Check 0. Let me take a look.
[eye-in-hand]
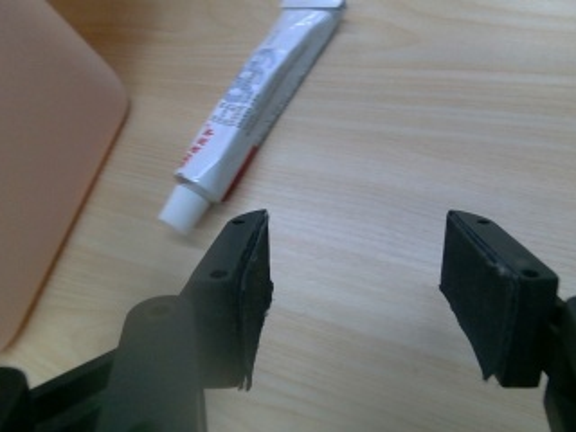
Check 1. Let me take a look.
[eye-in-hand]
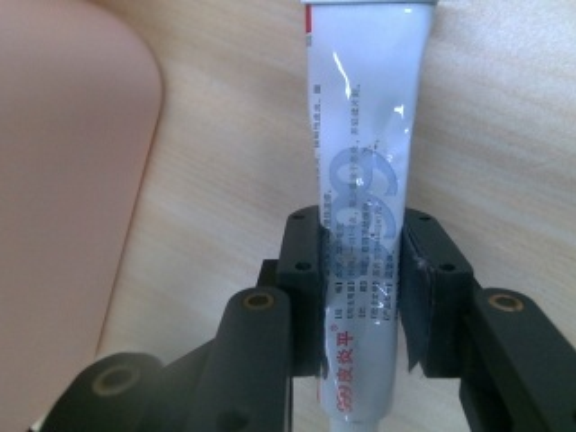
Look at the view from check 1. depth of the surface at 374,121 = 8.0 cm
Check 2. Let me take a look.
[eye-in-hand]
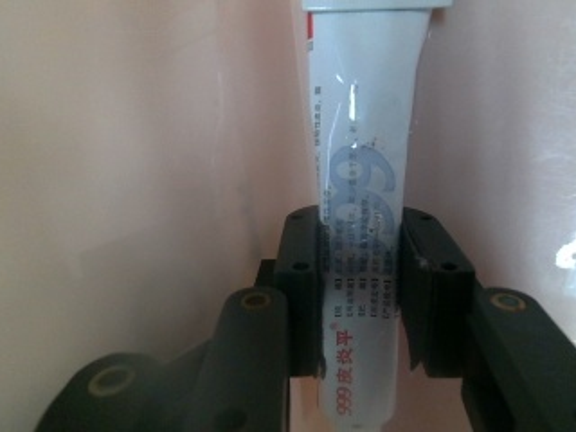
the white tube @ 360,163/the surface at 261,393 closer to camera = The surface at 261,393
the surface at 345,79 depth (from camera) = 7.8 cm
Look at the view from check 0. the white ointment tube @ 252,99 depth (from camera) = 17.1 cm
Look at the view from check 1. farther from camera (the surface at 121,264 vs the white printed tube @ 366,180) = The surface at 121,264
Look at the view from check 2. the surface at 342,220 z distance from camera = 8.6 cm
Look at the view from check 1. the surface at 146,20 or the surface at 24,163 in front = The surface at 24,163
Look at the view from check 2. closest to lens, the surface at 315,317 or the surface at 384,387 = The surface at 315,317
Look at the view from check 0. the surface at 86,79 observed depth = 18.5 cm
